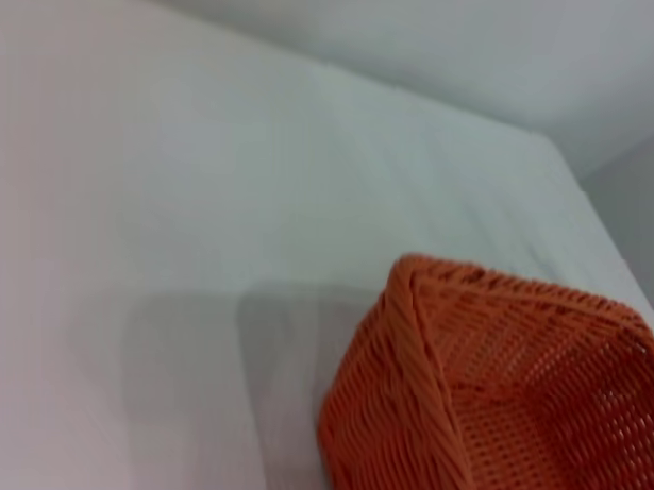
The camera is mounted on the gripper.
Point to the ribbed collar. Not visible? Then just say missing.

missing

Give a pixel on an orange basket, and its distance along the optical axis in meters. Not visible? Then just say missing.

(487,391), 0.429 m

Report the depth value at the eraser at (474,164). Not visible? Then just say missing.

missing

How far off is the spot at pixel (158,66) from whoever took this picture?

0.402 m

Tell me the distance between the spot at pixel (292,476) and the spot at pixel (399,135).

0.325 m

